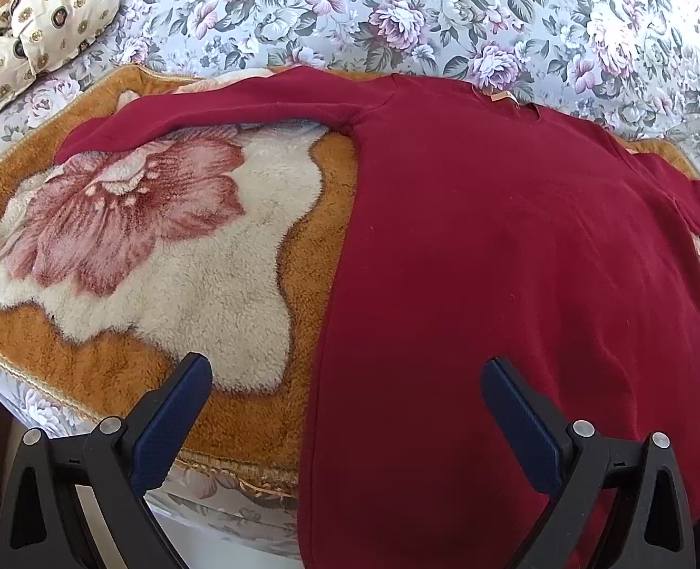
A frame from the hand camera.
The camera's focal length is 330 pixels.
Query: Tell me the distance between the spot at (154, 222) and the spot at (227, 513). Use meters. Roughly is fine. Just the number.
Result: 0.20
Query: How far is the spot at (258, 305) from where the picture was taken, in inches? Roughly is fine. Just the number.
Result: 7
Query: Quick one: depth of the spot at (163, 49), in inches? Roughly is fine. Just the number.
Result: 15
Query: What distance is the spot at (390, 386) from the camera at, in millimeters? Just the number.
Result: 144
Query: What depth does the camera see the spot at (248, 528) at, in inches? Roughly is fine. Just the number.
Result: 6
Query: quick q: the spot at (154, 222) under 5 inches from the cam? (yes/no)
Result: no
